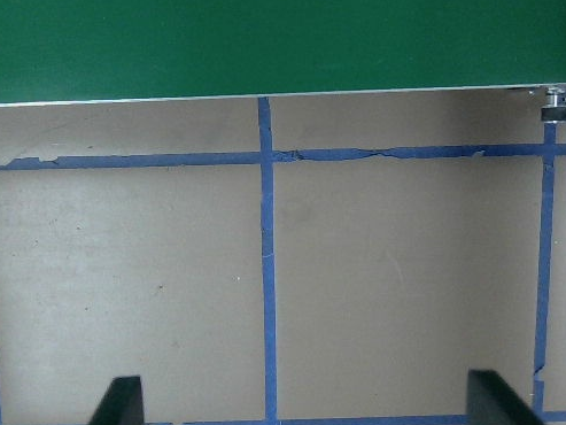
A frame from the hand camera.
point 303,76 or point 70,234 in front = Point 303,76
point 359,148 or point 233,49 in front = Point 233,49
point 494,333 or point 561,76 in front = Point 561,76
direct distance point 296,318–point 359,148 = 15.7 cm
